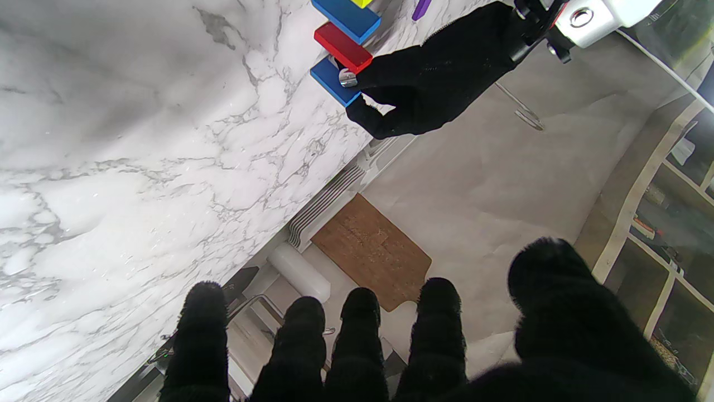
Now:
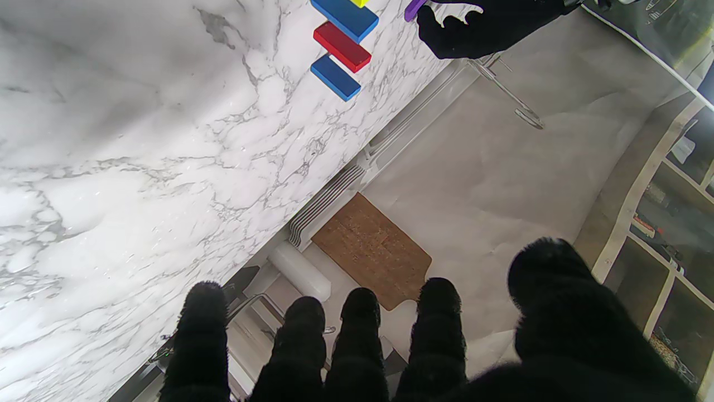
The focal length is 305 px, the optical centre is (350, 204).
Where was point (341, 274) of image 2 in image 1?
[341, 275]
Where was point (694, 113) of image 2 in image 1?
[694, 114]
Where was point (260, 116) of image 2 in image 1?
[260, 117]
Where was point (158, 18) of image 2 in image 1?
[157, 18]
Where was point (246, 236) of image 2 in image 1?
[245, 237]
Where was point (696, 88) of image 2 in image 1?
[696, 89]
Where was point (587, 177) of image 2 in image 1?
[587, 179]
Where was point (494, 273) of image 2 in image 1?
[494, 274]
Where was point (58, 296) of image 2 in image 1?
[56, 298]
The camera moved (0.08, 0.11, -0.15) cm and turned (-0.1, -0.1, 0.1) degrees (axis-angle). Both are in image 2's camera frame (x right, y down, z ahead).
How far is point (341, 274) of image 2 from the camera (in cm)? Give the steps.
In image 1: (341, 275)
Lens distortion: small
With the camera's turn undone = (341, 275) rotated by (0.1, 0.1, -0.1) degrees = (342, 274)
Shift in x = 342 - 341 = 1 px, too small to triangulate
Depth ≈ 73.8 cm
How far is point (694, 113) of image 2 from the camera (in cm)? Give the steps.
In image 1: (694, 114)
Lens distortion: too large to triangulate
Depth ≈ 78.3 cm
